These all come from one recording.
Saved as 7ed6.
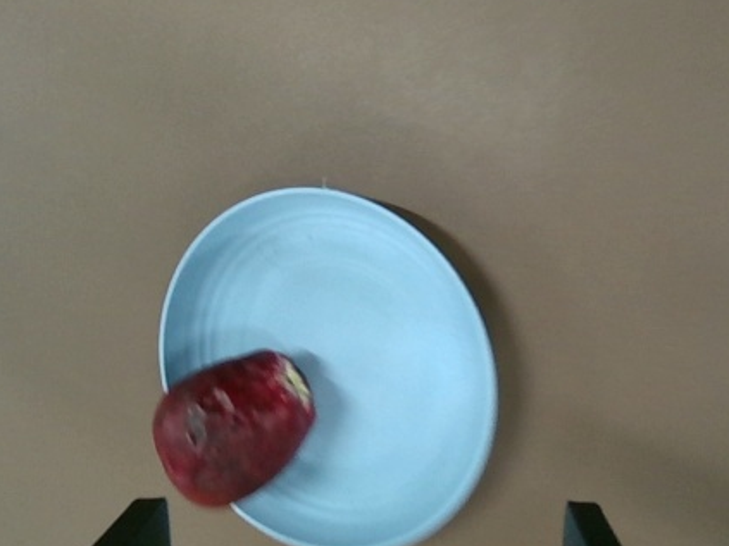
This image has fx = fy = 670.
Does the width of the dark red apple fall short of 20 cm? yes
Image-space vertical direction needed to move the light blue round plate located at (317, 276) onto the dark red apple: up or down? down
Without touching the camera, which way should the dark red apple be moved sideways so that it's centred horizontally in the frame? right
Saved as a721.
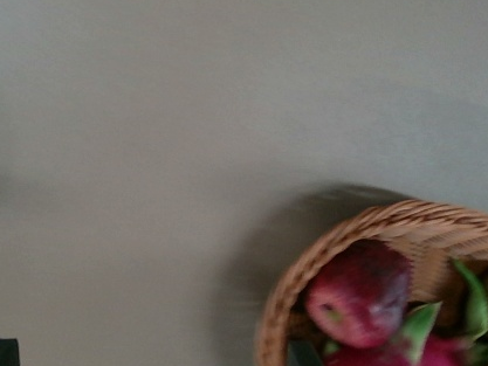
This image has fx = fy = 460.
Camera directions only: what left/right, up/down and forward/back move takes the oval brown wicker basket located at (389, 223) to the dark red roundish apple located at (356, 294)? left by 2.9 cm, down by 5.1 cm, back by 1.0 cm
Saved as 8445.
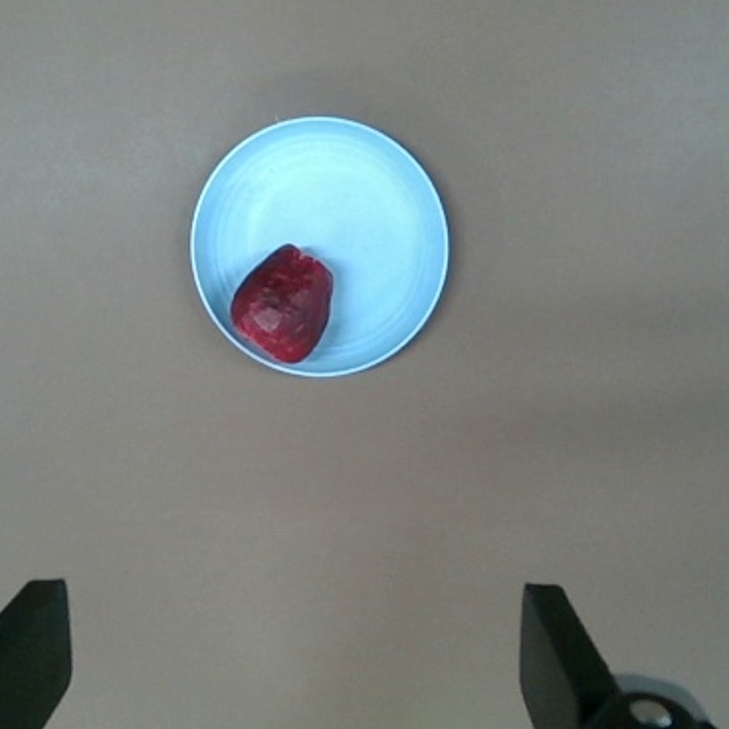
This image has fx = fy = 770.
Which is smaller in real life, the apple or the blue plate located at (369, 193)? the apple
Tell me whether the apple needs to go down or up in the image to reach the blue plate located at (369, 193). up
